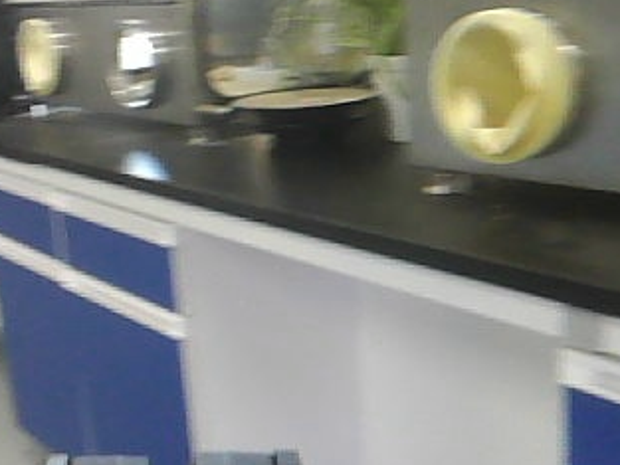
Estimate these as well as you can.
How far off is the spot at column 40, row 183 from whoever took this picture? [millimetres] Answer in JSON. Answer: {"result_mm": 1687}
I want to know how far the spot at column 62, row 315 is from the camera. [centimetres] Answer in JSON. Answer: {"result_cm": 177.3}
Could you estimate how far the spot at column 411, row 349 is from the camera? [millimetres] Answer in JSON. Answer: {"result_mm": 1550}
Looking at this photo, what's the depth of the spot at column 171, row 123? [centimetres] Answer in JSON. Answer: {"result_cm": 179.9}
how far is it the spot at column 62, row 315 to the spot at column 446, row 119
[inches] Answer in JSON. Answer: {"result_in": 37.9}
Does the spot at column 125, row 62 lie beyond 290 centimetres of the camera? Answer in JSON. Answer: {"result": false}
